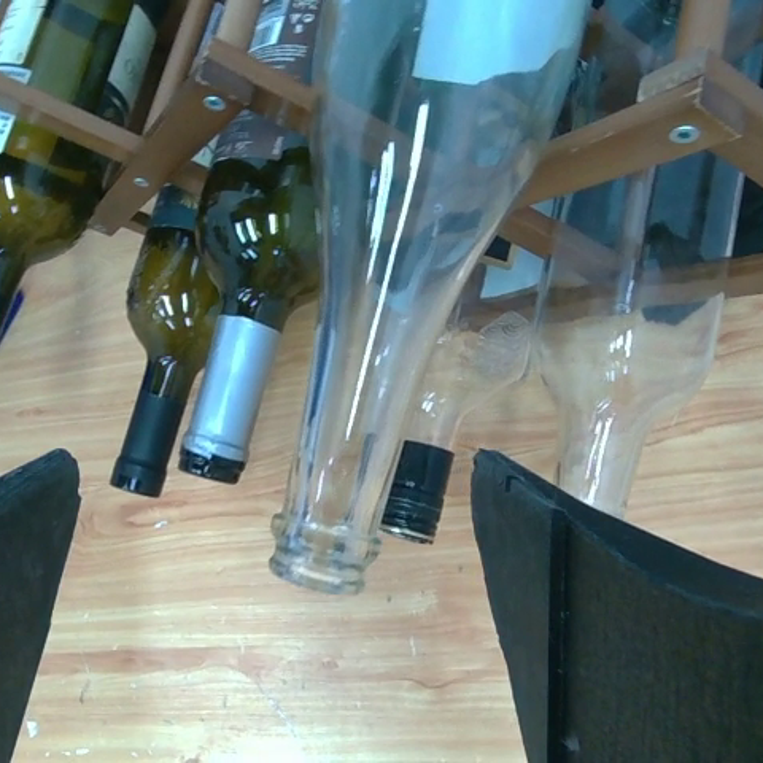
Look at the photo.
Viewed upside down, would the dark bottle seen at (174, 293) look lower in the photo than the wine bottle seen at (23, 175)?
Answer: no
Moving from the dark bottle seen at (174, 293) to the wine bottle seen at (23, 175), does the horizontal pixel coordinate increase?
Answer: no
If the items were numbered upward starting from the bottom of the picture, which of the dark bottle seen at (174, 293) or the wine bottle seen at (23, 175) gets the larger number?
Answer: the wine bottle
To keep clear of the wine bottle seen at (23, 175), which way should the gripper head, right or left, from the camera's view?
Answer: right
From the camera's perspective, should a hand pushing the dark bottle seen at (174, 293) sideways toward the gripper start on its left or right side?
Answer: left
